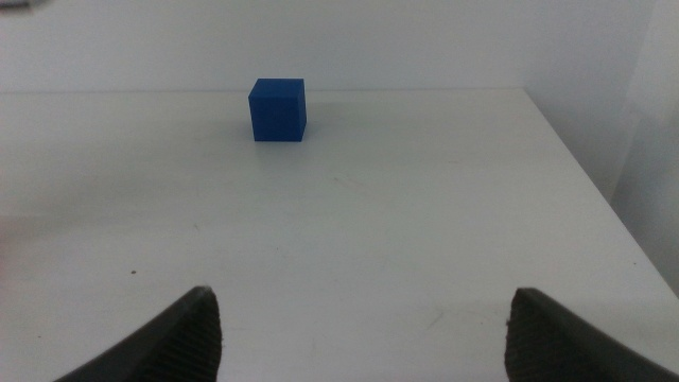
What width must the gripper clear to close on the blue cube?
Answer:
56 millimetres
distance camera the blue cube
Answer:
491 millimetres
